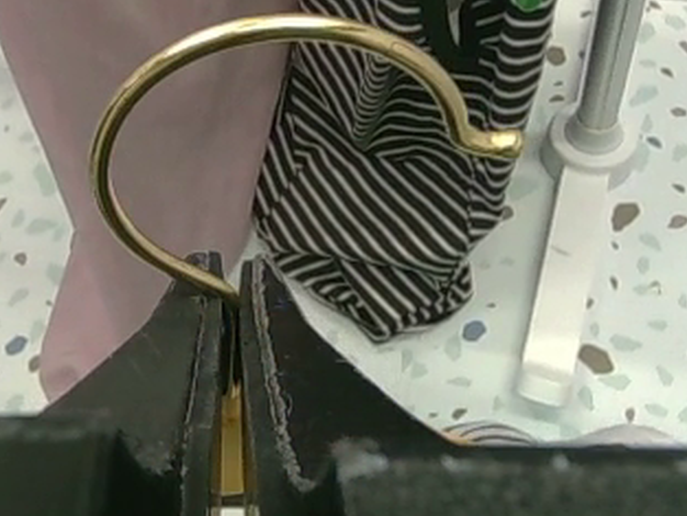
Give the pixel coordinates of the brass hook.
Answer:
(288, 27)

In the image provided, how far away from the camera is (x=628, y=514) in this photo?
34mm

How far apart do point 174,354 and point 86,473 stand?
0.06 meters

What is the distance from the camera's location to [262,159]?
22.28 inches

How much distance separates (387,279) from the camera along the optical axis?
1.701 ft

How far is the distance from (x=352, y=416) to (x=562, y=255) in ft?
1.59

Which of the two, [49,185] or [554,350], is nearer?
[554,350]

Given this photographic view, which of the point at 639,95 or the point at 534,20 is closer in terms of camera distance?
the point at 534,20

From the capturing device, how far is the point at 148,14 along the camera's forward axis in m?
0.44

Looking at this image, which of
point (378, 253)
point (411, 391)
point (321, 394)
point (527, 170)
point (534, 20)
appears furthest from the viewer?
point (527, 170)

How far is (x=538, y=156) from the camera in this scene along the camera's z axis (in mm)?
603

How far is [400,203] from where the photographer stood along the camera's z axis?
19.92 inches

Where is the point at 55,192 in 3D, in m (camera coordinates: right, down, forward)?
(-0.211, -0.048, 0.613)

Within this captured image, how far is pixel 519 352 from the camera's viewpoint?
541 mm

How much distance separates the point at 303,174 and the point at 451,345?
0.455 ft

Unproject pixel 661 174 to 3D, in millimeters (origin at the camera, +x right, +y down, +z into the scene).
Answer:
(208, -56, 592)

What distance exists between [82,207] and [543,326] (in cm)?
27.4

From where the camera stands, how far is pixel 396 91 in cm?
45.7
